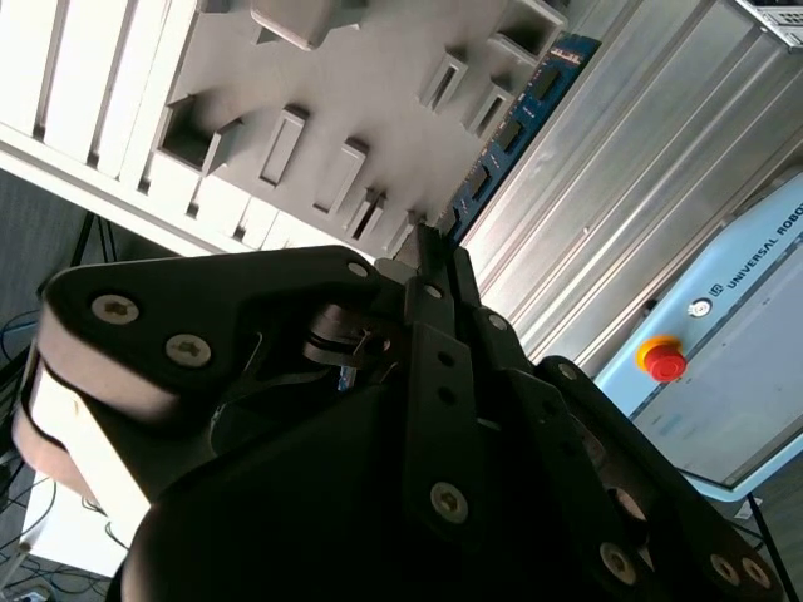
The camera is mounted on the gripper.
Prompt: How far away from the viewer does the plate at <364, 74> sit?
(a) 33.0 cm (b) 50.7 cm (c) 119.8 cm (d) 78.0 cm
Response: (a) 33.0 cm

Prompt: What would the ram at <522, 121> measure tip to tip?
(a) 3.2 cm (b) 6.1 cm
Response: (b) 6.1 cm

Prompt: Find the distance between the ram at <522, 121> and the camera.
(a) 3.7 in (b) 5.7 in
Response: (b) 5.7 in

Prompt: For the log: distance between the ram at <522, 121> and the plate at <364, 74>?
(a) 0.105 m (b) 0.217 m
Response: (b) 0.217 m

